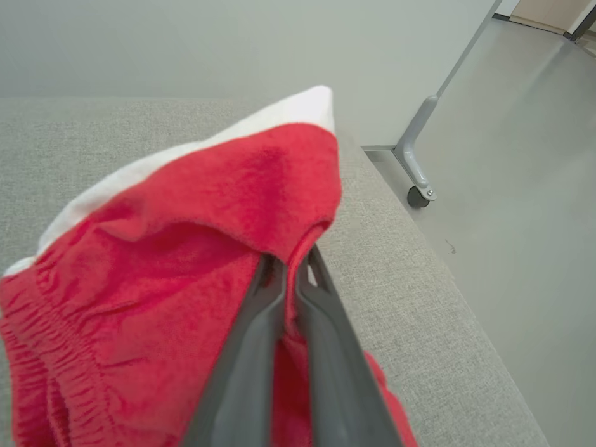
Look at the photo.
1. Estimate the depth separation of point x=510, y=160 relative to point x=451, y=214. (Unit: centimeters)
21.1
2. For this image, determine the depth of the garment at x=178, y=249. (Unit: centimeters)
11.2
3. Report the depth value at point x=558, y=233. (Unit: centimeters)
96.7
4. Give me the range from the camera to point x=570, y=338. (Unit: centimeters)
74.3
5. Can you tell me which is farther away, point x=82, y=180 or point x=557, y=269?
point x=557, y=269
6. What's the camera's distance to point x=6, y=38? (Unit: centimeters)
42.5
